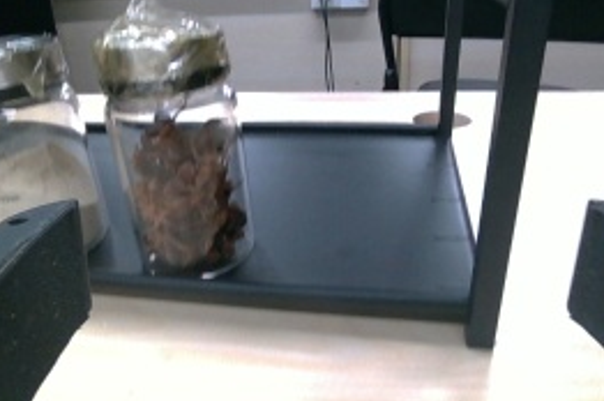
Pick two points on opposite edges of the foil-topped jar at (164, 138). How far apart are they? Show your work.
Actual size ≈ 6.3 cm
Opposite edges: (115, 147), (237, 126)
Size in pixels = √((237 - 115)² + (147 - 126)²) = 124 px
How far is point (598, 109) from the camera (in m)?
0.533
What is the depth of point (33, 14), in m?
1.477
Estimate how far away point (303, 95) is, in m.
0.604
